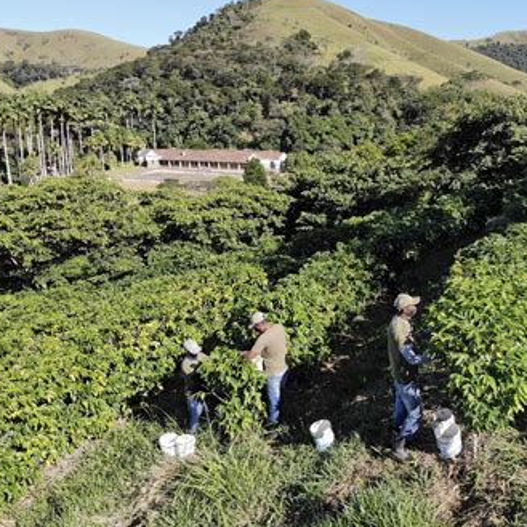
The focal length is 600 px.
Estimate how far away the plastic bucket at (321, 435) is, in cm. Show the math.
Edges: (317, 420), (327, 450)
Real size: about 35.7 cm
Size in the image = sqrt((327 - 317)^2 + (450 - 420)^2) = 32 px
Distance from the camera = focal length * real size / size in the image = 600 * 35.7 / 32 = 669.4 cm
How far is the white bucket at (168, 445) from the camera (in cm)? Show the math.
Edges: (168, 432), (168, 456)
Real size: about 28.9 cm
Size in the image = 456 - 432 = 24 px
Distance from the camera = focal length * real size / size in the image = 600 * 28.9 / 24 = 722.5 cm
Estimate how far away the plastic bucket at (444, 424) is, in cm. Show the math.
Edges: (440, 408), (440, 438)
Real size: about 30.1 cm
Size in the image = 438 - 408 = 30 px
Distance from the camera = focal length * real size / size in the image = 600 * 30.1 / 30 = 602.0 cm
